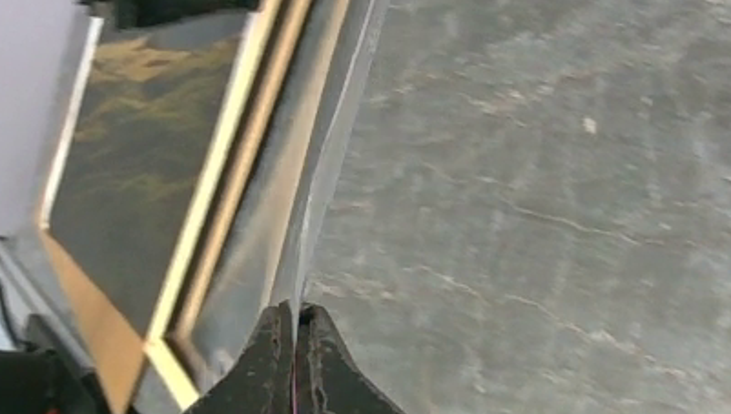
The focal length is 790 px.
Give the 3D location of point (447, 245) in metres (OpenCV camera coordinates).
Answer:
(0.031, 0.015, 0.305)

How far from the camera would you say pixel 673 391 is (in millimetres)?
226

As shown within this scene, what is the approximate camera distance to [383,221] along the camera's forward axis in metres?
0.34

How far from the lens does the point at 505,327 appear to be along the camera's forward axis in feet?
0.91

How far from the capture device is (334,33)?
39.3 centimetres

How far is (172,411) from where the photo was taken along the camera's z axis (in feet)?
1.49

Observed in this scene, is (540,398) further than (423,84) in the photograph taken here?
No

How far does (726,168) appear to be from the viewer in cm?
22.8

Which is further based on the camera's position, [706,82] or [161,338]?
[161,338]

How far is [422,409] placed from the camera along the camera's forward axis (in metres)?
0.30

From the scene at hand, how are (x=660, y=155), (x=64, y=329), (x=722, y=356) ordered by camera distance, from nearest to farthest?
1. (x=722, y=356)
2. (x=660, y=155)
3. (x=64, y=329)

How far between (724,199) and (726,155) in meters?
0.01

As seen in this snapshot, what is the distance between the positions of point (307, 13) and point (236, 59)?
0.07 meters

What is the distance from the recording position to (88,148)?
63.5 centimetres

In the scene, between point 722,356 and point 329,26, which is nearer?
point 722,356

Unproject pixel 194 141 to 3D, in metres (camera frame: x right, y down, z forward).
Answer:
(-0.108, -0.041, 0.486)

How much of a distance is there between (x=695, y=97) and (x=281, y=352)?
174 mm

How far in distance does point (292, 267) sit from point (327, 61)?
10.3cm

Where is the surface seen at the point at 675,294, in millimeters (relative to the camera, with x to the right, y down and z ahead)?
(88, 25, 232)

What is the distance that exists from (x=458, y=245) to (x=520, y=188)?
0.110 feet

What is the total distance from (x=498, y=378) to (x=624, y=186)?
3.04 inches

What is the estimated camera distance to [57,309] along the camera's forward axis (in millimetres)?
634

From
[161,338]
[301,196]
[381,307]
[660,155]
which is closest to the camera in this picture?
[660,155]
